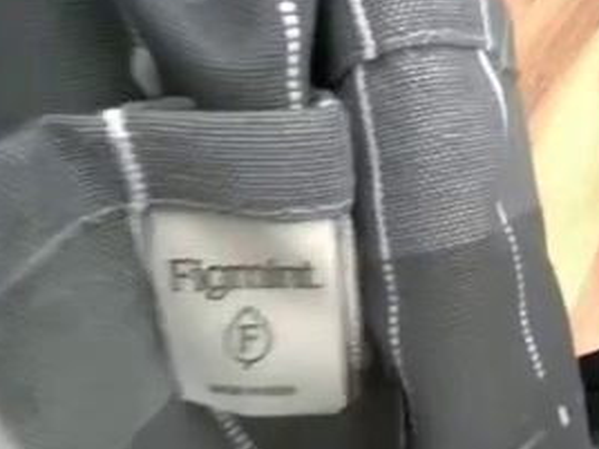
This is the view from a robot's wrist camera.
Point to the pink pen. Can't see any pink pen.
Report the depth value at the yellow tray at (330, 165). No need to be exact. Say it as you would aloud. Not in this picture.
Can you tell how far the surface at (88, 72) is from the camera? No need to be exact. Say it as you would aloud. Four inches.
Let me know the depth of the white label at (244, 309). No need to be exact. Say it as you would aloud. Four inches.
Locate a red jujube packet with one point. Red jujube packet not found.
